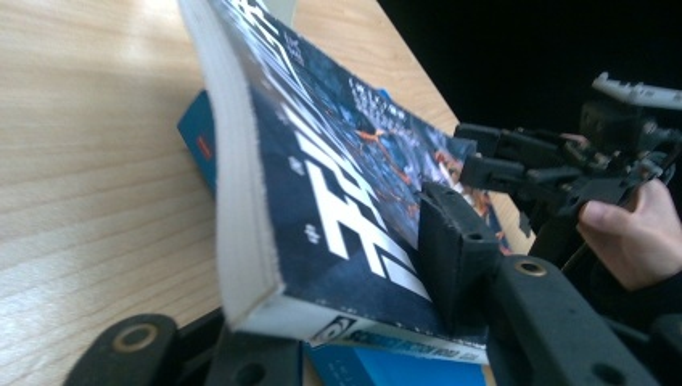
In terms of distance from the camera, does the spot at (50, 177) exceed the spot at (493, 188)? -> nope
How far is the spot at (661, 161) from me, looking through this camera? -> It's roughly 249 mm from the lens.
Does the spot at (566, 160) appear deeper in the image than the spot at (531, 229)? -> nope
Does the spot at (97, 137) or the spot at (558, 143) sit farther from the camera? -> That's the spot at (558, 143).
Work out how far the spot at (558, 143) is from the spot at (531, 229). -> 228 mm
